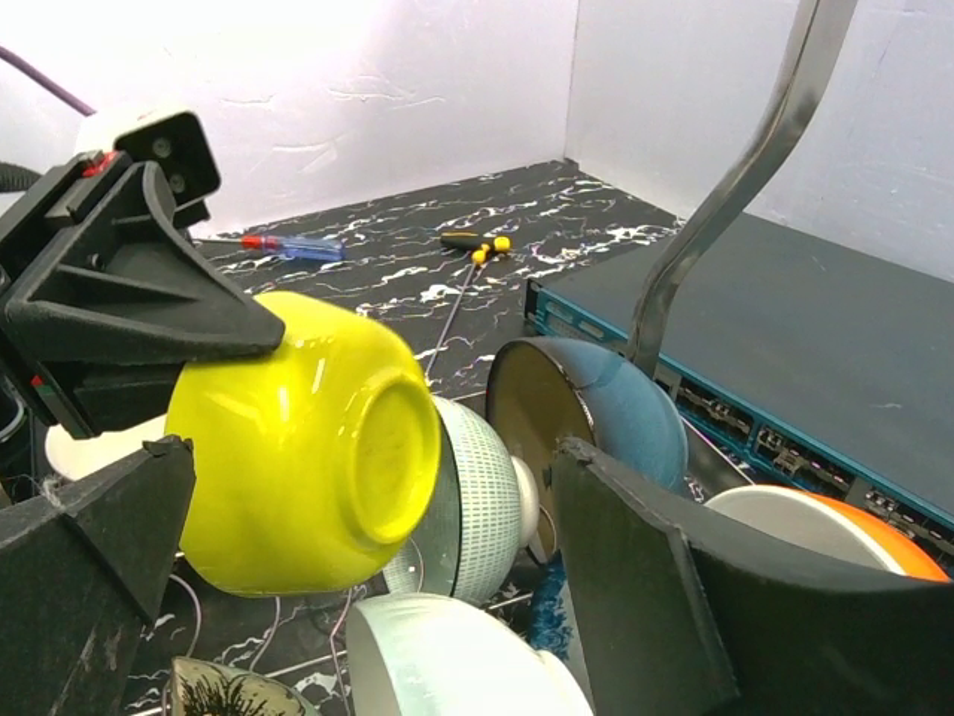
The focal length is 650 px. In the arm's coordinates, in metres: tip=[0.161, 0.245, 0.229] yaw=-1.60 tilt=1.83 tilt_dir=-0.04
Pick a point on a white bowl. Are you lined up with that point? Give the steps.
White bowl: at (440, 663)
Where the gripper would land if it went straight down: (387, 644)
Gap right in the picture ≈ 0.015 m
Gap up in the picture ≈ -0.008 m
Picture right, in the arm's axes = (cos(yaw), sin(yaw)) = (cos(-1.60), sin(-1.60)) = (-0.029, -1.000)
Picture up, in the arm's axes = (-sin(yaw), cos(yaw)) = (1.000, -0.029)
Move = gap right × picture right + gap up × picture up = 0.015 × (-0.029, -1.000) + (-0.008) × (1.000, -0.029) = (-0.008, -0.015) m
Target = tip + move = (0.161, 0.245) + (-0.008, -0.015) = (0.153, 0.230) m
Length of the move = √((-0.008)² + (-0.015)²) = 0.017 m
Lined up (within 0.02 m)? 0.017 < 0.02, so yes
